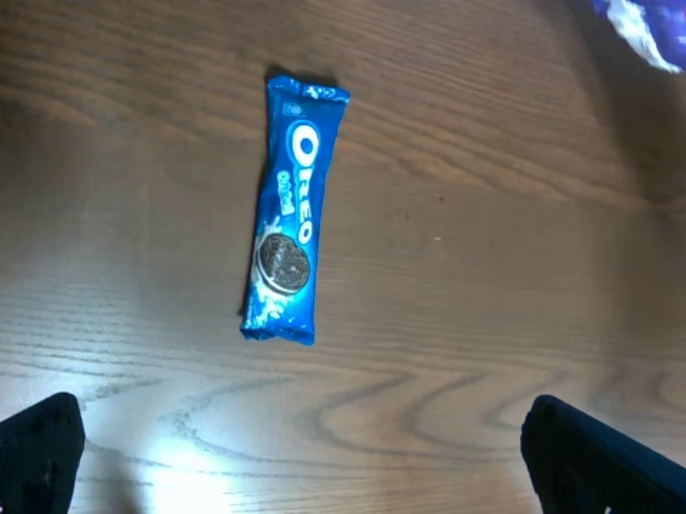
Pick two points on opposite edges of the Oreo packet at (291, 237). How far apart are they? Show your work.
Real size ≈ 19.2 cm
Edge pixels: (281, 336), (309, 85)
Apparent size = √((309 - 281)² + (336 - 85)²) = 253 px
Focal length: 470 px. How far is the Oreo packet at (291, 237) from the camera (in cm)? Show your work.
Distance = focal length × real size / apparent size = 470 × 19.2 / 253 = 35.7 cm
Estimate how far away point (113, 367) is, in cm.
34.1
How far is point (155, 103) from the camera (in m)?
0.332
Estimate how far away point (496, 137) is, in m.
0.430
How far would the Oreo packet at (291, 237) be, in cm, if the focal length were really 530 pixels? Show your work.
Distance = focal length × real size / apparent size = 530 × 19.2 / 253 = 40.2 cm
